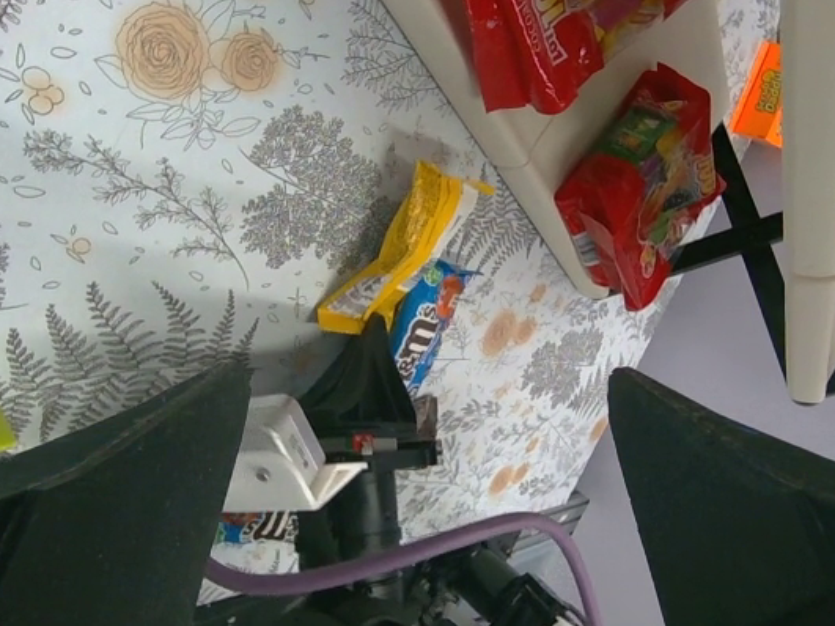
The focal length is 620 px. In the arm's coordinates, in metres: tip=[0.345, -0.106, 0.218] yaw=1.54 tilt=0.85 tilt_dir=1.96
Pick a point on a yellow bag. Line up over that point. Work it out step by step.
Yellow bag: pixel (437, 205)
Where the gripper would land: (104, 173)
Error right in the image ≈ 0.169 m
Error up in the image ≈ -0.057 m
Image right, in the arm's axes = (cos(yaw), sin(yaw)) = (cos(1.54), sin(1.54)) = (0.031, 1.000)
Image up, in the arm's axes = (-sin(yaw), cos(yaw)) = (-1.000, 0.031)
Move = error right · image right + error up · image up = 0.169 · (0.031, 1.000) + (-0.057) · (-1.000, 0.031) = (0.062, 0.167) m
Target = tip + move = (0.345, -0.106) + (0.062, 0.167) = (0.407, 0.061) m
Distance to move = √(0.062² + 0.167²) = 0.178 m
Lined up before moving (within 0.02 m)? 0.178 ≥ 0.02, so no
